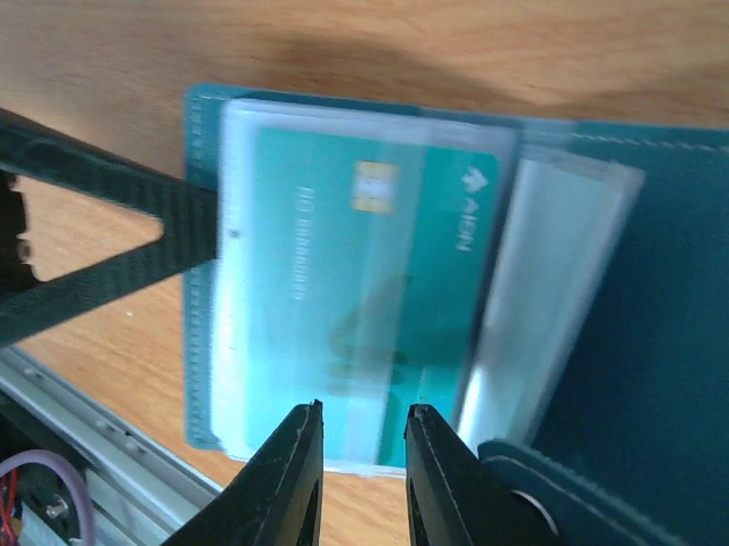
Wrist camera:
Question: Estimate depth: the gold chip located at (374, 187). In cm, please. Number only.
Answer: 9.4

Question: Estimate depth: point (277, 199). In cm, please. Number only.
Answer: 10.0

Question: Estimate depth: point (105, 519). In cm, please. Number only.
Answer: 27.0

